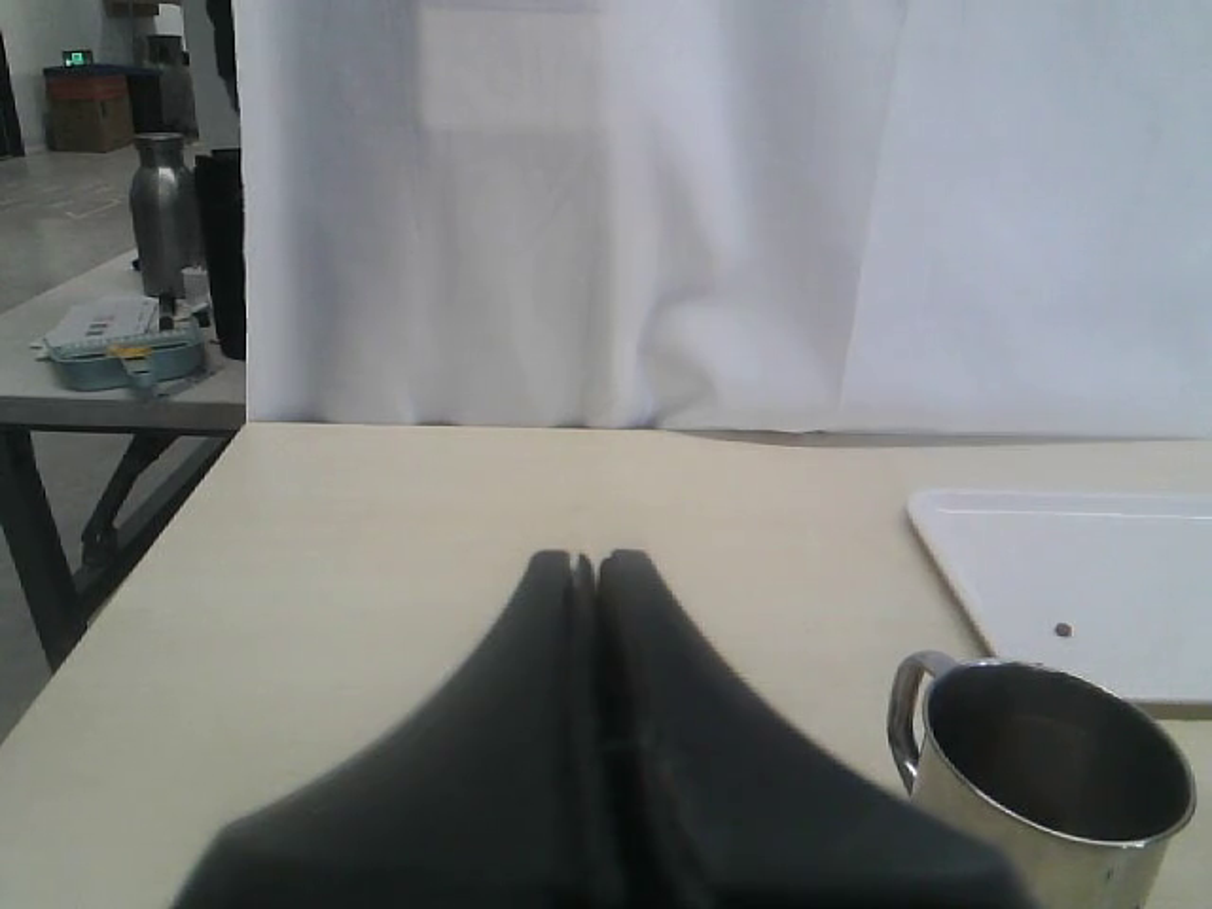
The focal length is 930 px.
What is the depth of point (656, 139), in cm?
62.5
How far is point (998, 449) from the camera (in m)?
0.711
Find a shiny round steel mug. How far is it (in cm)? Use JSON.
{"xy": [1033, 758], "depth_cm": 32.8}
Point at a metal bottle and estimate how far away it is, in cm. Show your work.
Position in the image: (161, 188)
Edges: (154, 132), (174, 294)
Apparent size = √((174 − 154)² + (294 − 132)²) = 163 px
Real size ≈ 18.0 cm
Depth = focal length × real size ÷ apparent size = 930 × 18.0 ÷ 163 = 102.7 cm
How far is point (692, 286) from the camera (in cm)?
67.4
